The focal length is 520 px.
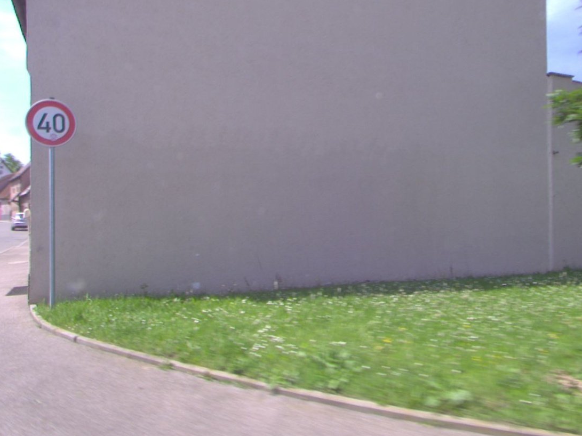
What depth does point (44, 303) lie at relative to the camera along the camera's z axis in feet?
25.2

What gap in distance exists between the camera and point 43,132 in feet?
23.6

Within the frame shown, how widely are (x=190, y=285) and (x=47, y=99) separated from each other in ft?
10.8

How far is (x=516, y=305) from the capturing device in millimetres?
6574

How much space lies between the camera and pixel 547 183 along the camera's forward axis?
11192 mm

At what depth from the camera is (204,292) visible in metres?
8.53

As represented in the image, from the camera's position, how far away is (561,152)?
447 inches

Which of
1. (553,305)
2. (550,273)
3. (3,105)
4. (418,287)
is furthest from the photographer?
(550,273)

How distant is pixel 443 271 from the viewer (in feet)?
33.5

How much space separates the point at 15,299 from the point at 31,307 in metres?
1.21

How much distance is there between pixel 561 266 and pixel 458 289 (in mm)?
4650

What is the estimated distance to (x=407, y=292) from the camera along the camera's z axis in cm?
798

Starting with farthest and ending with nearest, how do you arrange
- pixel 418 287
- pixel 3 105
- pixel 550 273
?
1. pixel 550 273
2. pixel 418 287
3. pixel 3 105

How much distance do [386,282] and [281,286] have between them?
205 centimetres

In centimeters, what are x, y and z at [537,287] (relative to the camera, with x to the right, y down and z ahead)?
(411, 111, 839)

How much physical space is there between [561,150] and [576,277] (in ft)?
9.98

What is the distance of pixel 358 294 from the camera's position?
786cm

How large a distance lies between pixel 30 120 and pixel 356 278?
5683 mm

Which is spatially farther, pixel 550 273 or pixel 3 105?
pixel 550 273

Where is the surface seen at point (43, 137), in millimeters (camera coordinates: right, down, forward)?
(-3210, -1013, 7184)

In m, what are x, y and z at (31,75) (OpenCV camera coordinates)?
(-3.53, -1.88, 7.52)

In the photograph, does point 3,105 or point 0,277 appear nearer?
point 3,105
